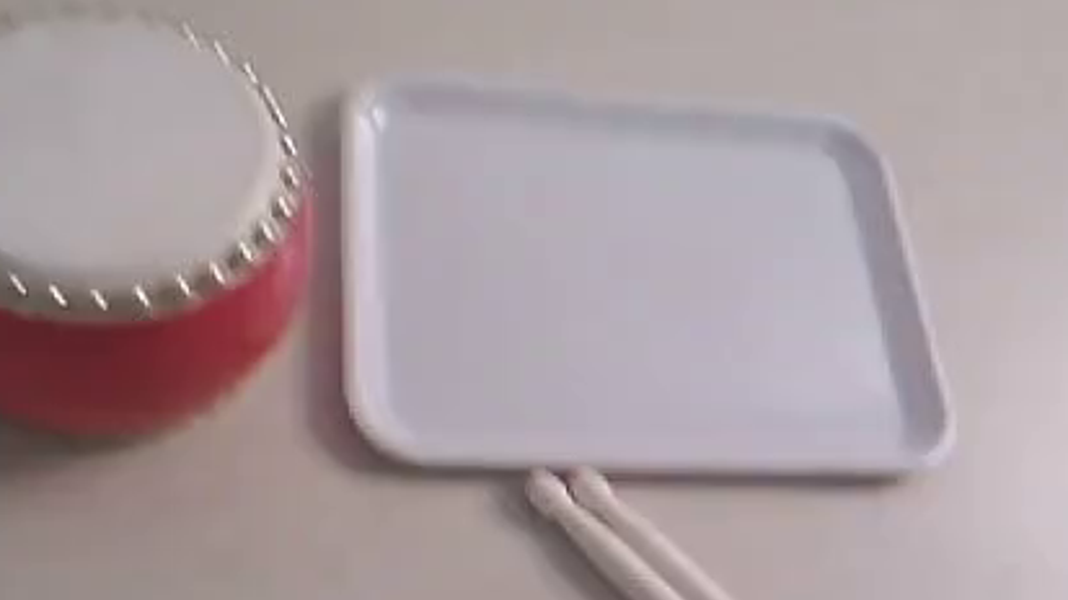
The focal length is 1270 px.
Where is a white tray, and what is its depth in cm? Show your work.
Position in the image: (614, 285)
Opposite edges: (348, 270), (917, 287)
Size in the image = √((917 − 348)² + (287 − 270)²) = 569 px
Actual size ≈ 25.3 cm
Depth = focal length × actual size ÷ size in the image = 1270 × 25.3 ÷ 569 = 56.5 cm
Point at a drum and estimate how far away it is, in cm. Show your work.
Position in the image: (91, 215)
Opposite edges: (90, 11), (90, 435)
Size in the image = 435 − 11 = 424 px
Actual size ≈ 13.4 cm
Depth = focal length × actual size ÷ size in the image = 1270 × 13.4 ÷ 424 = 40.1 cm
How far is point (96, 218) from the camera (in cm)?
36.6
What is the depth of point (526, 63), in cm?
57.5
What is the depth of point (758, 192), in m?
0.571
